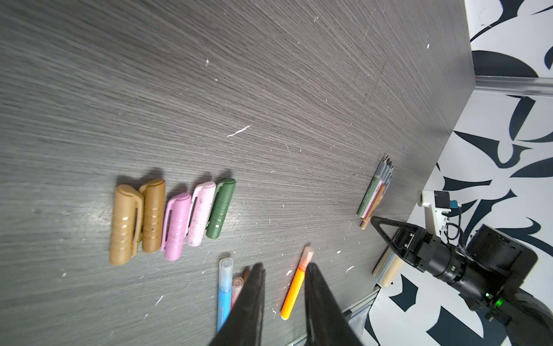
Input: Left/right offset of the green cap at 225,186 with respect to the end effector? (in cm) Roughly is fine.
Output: 5 to the left
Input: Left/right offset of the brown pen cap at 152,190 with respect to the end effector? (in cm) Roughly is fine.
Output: 10 to the left
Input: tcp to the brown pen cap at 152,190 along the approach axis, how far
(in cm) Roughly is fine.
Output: 6
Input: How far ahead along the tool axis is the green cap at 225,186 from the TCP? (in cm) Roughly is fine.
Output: 9
